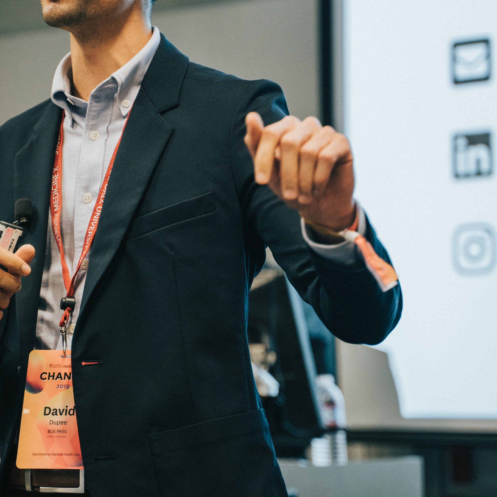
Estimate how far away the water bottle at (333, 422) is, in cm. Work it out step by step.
Edge pixels: (325, 373), (328, 465)
Physical size ≈ 27.8 cm
Apparent size = √((328 − 325)² + (465 − 373)²) = 92 px
Focal length ≈ 880 px
Depth = focal length × physical size ÷ apparent size = 880 × 27.8 ÷ 92 = 265.9 cm
